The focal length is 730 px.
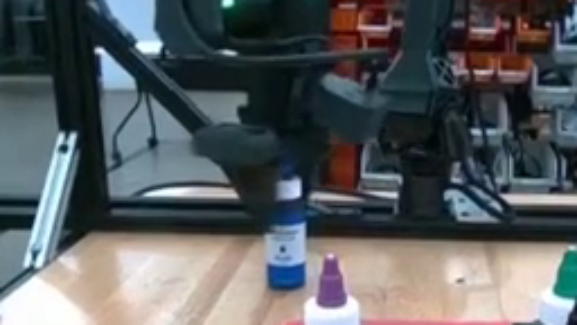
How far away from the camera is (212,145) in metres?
0.54

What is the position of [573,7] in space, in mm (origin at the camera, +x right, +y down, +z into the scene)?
(865, -467, 2167)

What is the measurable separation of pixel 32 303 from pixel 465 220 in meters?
0.42

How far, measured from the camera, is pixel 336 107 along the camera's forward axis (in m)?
0.56

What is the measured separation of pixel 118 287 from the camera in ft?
2.09

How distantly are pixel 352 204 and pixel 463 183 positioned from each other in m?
0.12

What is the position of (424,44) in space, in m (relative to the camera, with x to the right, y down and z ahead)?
(0.130, -0.111, 0.687)

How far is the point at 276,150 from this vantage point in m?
0.54

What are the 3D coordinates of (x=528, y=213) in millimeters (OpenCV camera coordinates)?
(262, 55, 769)

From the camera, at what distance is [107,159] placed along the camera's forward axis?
827 millimetres

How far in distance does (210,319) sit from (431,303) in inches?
6.99

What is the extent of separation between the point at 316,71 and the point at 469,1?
1820 millimetres

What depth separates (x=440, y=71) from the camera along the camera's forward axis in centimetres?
69.5

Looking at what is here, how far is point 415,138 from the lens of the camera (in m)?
0.71

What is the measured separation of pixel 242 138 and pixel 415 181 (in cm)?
26.6

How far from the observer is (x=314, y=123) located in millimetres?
576

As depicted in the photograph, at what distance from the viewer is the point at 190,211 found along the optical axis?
0.80m
